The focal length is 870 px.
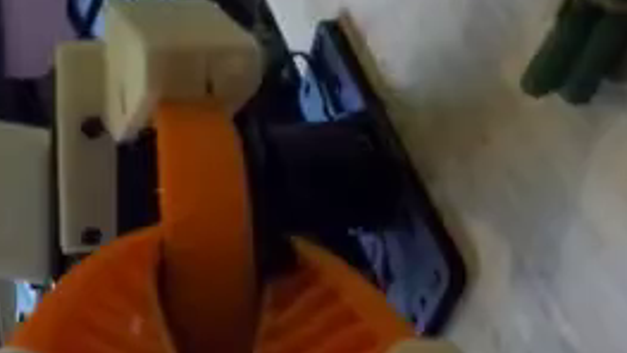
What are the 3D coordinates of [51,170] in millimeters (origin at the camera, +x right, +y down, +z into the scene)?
(-98, -2, 317)

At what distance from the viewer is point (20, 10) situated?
6.038ft

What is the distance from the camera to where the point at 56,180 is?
1.042ft

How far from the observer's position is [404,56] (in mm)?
506

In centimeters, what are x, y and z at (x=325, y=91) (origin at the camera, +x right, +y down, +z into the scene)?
(0.7, -5.6, 59.2)

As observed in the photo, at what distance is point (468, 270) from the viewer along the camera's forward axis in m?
0.453

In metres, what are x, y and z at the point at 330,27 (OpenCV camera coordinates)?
(0.009, -0.097, 0.583)

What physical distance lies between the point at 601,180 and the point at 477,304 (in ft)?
0.357

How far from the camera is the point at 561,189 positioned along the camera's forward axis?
384 mm

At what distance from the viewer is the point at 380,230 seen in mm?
529

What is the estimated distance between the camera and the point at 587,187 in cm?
37.0

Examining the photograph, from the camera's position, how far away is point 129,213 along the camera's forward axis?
1.018 ft

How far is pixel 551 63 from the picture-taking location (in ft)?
1.142
